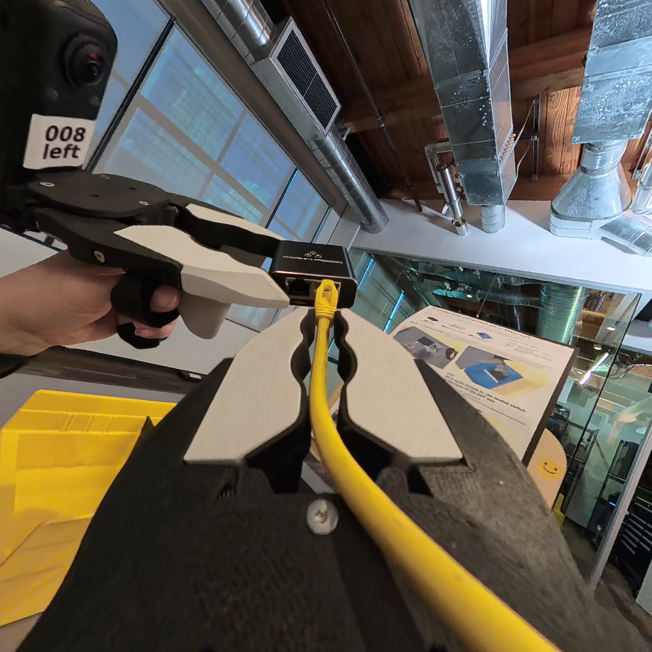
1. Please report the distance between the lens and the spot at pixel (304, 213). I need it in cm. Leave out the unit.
363.7
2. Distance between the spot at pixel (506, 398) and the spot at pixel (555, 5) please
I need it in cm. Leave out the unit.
263.7
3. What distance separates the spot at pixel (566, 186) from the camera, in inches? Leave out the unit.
83.4
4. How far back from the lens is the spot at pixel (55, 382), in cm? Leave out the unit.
53.7
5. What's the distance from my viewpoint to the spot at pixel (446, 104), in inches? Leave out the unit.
69.3
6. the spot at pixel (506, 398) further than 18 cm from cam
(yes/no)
yes
